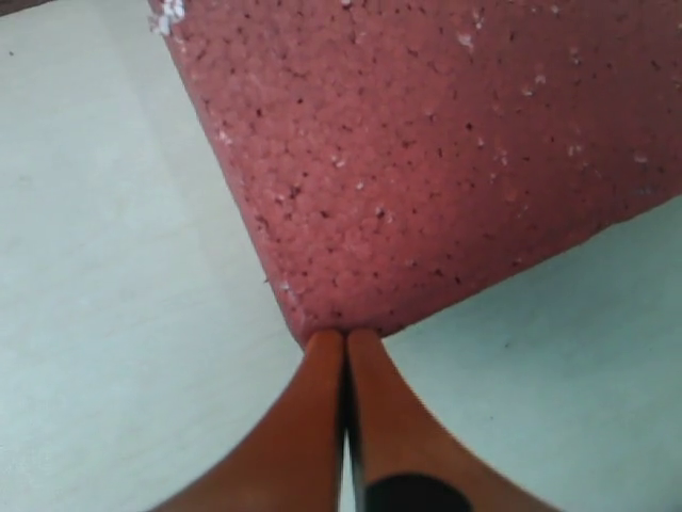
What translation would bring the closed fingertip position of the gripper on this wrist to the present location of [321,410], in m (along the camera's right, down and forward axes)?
(-0.005, -0.004, -0.037)

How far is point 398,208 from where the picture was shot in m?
0.12

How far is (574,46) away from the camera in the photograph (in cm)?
12.6

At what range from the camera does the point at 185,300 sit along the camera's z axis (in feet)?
0.52

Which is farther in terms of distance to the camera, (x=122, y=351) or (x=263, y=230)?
(x=122, y=351)

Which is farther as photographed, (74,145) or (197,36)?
(74,145)

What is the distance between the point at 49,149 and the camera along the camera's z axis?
0.15 metres

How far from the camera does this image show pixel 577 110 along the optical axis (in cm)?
12.7

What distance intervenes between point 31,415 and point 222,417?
0.172ft

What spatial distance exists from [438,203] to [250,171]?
0.144ft

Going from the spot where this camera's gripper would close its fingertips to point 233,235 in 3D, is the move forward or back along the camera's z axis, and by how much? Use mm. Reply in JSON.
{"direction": "forward", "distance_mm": 40}

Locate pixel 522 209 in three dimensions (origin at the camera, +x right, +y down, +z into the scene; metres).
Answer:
(0.044, -0.005, 0.125)

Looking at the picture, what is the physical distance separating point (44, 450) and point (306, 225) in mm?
103

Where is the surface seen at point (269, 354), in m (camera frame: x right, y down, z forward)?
(-0.022, 0.038, 0.161)

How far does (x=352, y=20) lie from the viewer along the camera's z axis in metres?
0.12

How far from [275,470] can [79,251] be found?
0.11 metres

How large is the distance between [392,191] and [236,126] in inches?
1.51

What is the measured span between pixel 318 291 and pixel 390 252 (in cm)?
1.9

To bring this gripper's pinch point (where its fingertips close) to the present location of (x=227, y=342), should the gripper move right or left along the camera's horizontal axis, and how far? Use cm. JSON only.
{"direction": "left", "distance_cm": 3.6}

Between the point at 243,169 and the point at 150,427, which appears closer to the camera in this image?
the point at 243,169

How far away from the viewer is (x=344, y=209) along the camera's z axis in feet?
0.40

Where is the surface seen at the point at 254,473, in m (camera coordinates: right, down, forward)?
(-0.011, 0.030, 0.066)

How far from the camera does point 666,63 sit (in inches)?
5.10

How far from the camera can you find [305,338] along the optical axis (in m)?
0.12

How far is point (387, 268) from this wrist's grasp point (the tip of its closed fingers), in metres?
0.03
